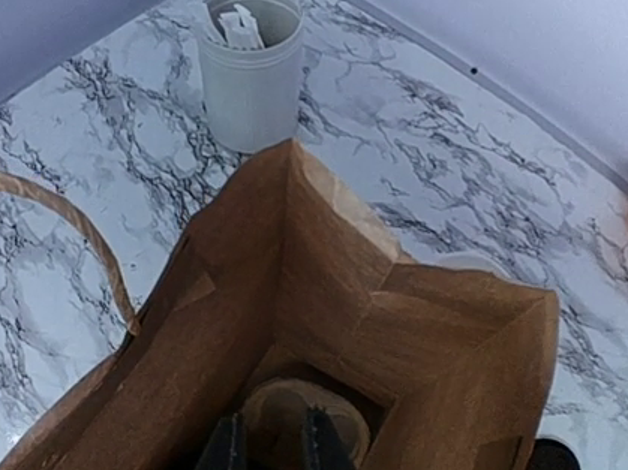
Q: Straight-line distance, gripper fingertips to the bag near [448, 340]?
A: roughly 159mm
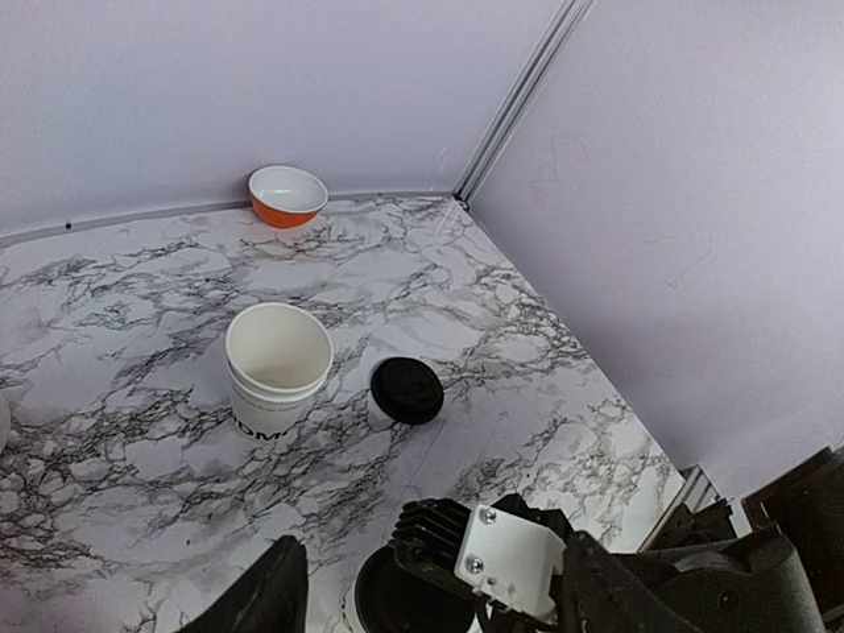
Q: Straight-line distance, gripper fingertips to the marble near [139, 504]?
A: roughly 355mm
